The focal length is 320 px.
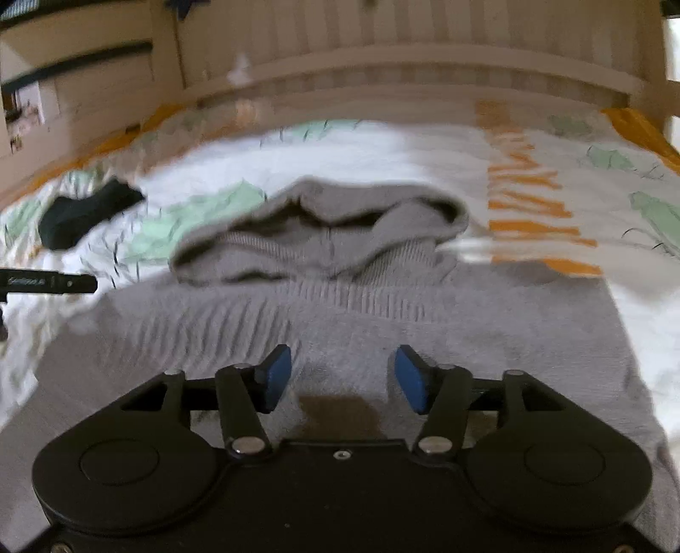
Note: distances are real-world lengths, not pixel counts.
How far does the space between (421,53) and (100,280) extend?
3.266 ft

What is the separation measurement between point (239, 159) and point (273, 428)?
0.533m

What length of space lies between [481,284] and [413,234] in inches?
2.52

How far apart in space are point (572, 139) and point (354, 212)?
1.940 feet

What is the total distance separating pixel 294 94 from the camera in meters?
1.002

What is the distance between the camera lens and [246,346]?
17.5 centimetres

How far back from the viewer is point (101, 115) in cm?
80.2

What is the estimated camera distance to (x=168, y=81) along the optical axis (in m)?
1.024

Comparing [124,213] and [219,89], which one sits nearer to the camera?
[124,213]

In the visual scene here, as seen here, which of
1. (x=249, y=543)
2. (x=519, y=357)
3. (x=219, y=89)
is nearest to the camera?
(x=249, y=543)

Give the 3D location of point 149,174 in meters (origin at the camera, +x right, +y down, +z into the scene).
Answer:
(-0.480, -0.261, 0.643)

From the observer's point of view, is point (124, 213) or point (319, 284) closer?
point (319, 284)

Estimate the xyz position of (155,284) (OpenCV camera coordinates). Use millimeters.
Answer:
(-168, 4, 246)

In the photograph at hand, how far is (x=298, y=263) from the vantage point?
0.229 meters

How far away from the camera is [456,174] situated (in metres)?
0.380

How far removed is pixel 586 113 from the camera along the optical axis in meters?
0.600

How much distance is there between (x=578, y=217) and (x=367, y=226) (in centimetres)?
22.6

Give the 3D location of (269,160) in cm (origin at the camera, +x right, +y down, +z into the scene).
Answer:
(-13.6, -21.5, 53.0)

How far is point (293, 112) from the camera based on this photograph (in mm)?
929

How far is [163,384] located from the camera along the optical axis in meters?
0.078

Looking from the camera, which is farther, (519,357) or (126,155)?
(126,155)

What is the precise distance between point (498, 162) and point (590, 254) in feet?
0.794

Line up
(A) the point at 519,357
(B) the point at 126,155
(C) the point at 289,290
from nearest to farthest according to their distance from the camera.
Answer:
(A) the point at 519,357 → (C) the point at 289,290 → (B) the point at 126,155
